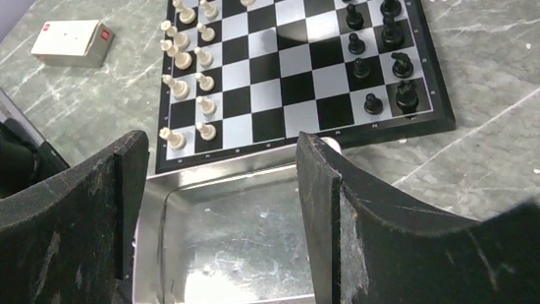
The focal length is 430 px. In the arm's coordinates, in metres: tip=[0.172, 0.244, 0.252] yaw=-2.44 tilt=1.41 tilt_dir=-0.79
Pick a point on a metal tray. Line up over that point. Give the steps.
Metal tray: at (219, 239)
Where the gripper would land: (353, 253)
Offset right in the image: about -0.119 m
Offset up in the image: about 0.019 m
Image right, in the arm's axes = (cos(yaw), sin(yaw)) = (cos(-2.44), sin(-2.44)) = (-0.764, -0.645)
Image up, in the arm's axes = (-sin(yaw), cos(yaw)) = (0.645, -0.764)
Move = offset right * image right + offset up * image up = -0.119 * (-0.764, -0.645) + 0.019 * (0.645, -0.764) = (0.103, 0.062) m
New position = tip + move = (0.172, 0.244) + (0.103, 0.062) = (0.275, 0.306) m
Length of the move = sqrt(0.103^2 + 0.062^2) = 0.120 m
Lined up before the move (within 0.02 m)? 0.120 >= 0.02, so no
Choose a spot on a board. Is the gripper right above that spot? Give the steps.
Board: at (289, 91)
Where the gripper would land: (353, 253)
Offset right in the image: about -0.039 m
Offset up in the image: about 0.149 m
Image right, in the arm's axes = (cos(yaw), sin(yaw)) = (cos(-2.44), sin(-2.44)) = (-0.764, -0.645)
Image up, in the arm's axes = (-sin(yaw), cos(yaw)) = (0.645, -0.764)
Move = offset right * image right + offset up * image up = -0.039 * (-0.764, -0.645) + 0.149 * (0.645, -0.764) = (0.126, -0.089) m
New position = tip + move = (0.172, 0.244) + (0.126, -0.089) = (0.298, 0.155) m
Length of the move = sqrt(0.126^2 + (-0.089)^2) = 0.154 m
Lined up (within 0.02 m)? 0.154 >= 0.02, so no
